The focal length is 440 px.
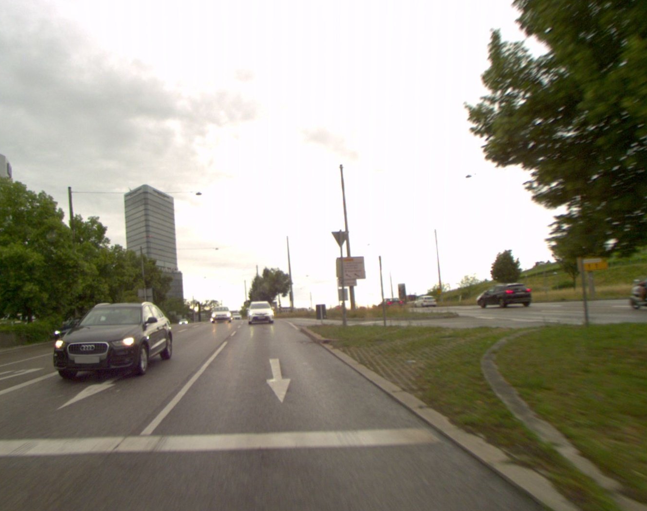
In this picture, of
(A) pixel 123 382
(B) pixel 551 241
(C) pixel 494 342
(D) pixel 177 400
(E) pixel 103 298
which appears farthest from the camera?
(E) pixel 103 298

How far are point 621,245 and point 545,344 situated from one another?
2.45 m

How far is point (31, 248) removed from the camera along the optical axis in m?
23.1

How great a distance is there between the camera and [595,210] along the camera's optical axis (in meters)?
9.61

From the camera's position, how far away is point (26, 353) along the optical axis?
1718 centimetres

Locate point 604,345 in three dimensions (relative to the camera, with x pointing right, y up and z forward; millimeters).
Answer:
(5650, -1941, 9892)

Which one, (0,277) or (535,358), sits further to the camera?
(0,277)

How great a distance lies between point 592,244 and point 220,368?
8001 mm

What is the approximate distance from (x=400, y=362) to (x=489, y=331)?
561cm

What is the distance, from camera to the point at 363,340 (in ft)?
45.9

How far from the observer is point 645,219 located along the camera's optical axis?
8.41 meters

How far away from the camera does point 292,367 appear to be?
9.98 meters

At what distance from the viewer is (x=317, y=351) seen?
42.3 ft

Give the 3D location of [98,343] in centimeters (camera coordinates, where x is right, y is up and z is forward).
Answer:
(-455, -175, 812)

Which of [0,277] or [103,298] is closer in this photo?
[0,277]

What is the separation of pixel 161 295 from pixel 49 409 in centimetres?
6836

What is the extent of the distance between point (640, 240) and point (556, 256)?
1218mm

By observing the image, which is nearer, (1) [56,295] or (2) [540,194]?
(2) [540,194]

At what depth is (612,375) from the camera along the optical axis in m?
7.24

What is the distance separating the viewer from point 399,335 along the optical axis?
14945 mm

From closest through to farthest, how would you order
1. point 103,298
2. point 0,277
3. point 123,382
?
point 123,382 < point 0,277 < point 103,298

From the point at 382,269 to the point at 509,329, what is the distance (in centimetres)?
524

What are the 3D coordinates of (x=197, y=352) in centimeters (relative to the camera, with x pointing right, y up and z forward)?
(-415, -318, 1359)
